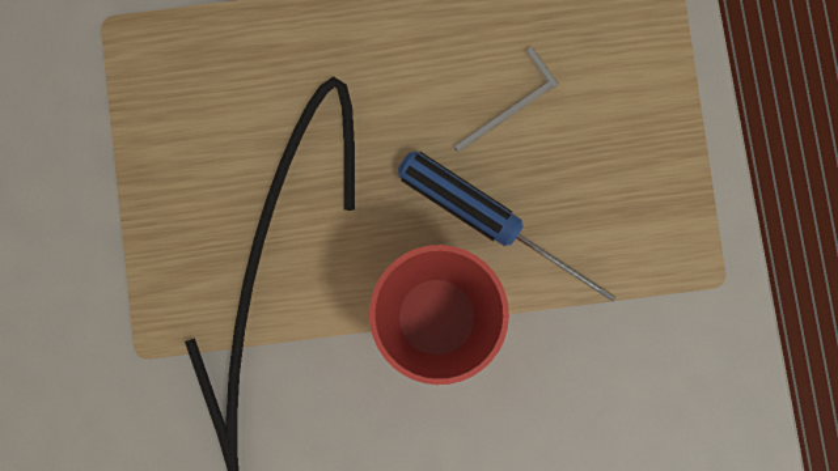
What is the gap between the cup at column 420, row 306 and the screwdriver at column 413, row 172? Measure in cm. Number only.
2.9
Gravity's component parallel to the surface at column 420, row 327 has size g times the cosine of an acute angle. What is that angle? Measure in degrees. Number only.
90
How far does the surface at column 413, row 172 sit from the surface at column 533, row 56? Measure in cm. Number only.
10.2
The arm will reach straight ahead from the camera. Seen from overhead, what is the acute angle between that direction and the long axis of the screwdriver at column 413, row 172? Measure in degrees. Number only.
55
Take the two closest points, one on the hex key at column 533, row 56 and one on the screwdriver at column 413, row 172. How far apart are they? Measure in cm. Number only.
1.4
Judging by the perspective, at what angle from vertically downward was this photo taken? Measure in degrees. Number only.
5
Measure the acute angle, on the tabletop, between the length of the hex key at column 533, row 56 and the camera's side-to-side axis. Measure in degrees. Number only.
35
